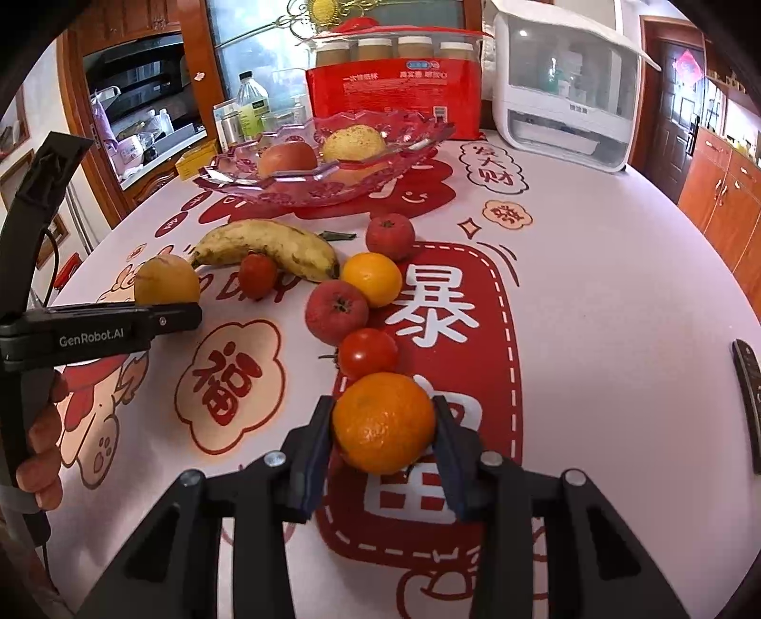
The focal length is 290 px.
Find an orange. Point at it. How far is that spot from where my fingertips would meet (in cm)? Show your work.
Where the fingertips would meet: pixel (384, 407), depth: about 12.9 cm
Orange: pixel (384, 420), depth: about 9.5 cm
Ahead = object depth - fingertip depth = 9.5 - 12.9 = -3.4 cm
Right of the fingertips: about 0.0 cm
Down from the fingertips: about -0.5 cm
Total distance = sqrt(ahead^2 + right^2 + down^2) = sqrt((-3.4)^2 + 0.0^2 + (-0.5)^2) = 3.4 cm
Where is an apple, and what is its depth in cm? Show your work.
Pixel: (336, 310)
Opposite edges: (308, 328), (360, 291)
Apparent size = sqrt((360 - 308)^2 + (328 - 291)^2) = 64 px
Real size: about 3.3 cm
Distance from the camera = focal length * real size / apparent size = 290 * 3.3 / 64 = 15.0 cm
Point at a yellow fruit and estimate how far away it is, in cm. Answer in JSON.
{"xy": [167, 278], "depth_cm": 15.1}
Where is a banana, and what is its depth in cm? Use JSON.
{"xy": [299, 252], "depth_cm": 18.0}
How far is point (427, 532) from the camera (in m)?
0.098
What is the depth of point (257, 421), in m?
0.137
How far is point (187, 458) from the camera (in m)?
0.123
